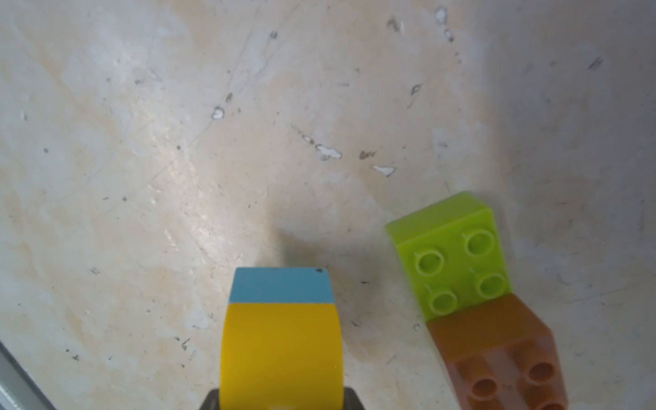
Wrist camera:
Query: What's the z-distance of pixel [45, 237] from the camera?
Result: Roughly 12.2 cm.
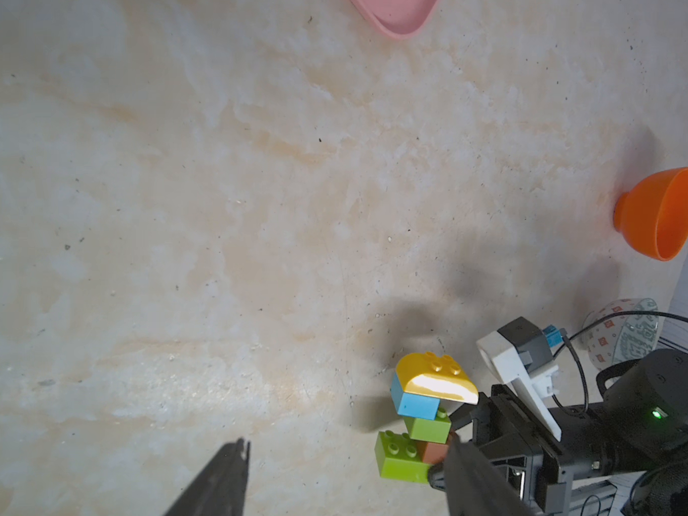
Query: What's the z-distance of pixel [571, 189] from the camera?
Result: Roughly 41.1 cm.
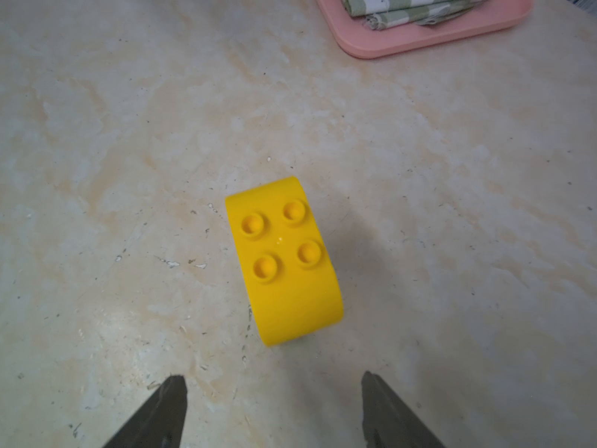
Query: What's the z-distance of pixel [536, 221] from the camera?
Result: Roughly 20.8 cm.
